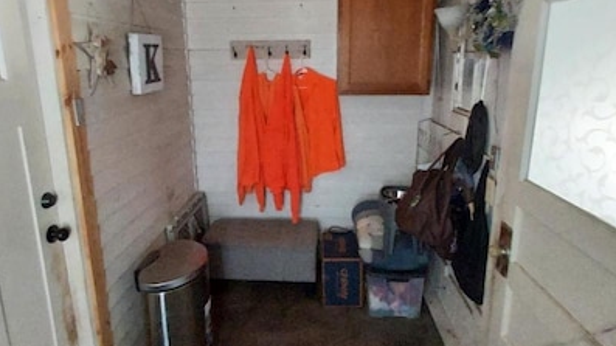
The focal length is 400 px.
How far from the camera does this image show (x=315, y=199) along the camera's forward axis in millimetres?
3177

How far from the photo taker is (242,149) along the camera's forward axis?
115 inches

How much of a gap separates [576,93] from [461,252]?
93cm

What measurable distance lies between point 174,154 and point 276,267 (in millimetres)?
1050

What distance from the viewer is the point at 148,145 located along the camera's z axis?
7.40 feet

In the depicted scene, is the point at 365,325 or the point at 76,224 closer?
the point at 76,224

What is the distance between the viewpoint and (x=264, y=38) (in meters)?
2.85

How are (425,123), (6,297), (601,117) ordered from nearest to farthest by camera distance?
(601,117)
(6,297)
(425,123)

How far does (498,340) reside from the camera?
1.63 m

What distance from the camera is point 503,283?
5.17 feet

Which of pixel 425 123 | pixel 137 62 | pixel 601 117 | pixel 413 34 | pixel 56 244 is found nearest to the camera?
pixel 601 117

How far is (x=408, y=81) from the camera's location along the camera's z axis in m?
2.57

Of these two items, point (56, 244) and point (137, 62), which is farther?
point (137, 62)

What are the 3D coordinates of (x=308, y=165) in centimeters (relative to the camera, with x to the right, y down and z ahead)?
(0, -6, 299)

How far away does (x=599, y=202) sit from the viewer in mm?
1126

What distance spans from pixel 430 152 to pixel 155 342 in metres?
2.04

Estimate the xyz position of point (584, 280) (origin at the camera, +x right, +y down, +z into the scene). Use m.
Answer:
(0.76, 0.29, 1.14)

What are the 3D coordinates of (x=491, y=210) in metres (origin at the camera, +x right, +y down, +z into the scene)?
(0.81, 0.16, 1.81)

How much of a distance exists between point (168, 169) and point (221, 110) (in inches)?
26.6

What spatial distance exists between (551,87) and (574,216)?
423mm

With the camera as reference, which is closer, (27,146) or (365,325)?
(27,146)

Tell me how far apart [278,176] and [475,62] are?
1490 millimetres

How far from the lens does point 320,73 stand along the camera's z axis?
114 inches
